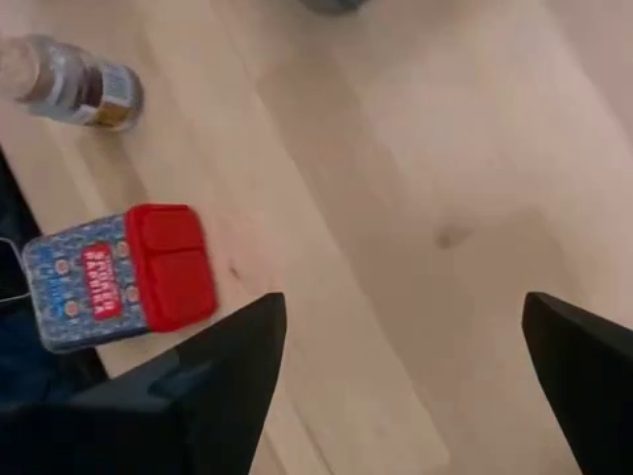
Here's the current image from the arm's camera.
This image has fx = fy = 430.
Relative to the gripper, the tan-grey jar is on the left.
For the fingers to line up with the red box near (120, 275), the hand should shift 13.7 cm to the left.
Aiming the end effector at the tan-grey jar requires, in the camera image, a move up.
In the pointing direction, the distance still to close between the jaws and the red box is 10.0 cm.
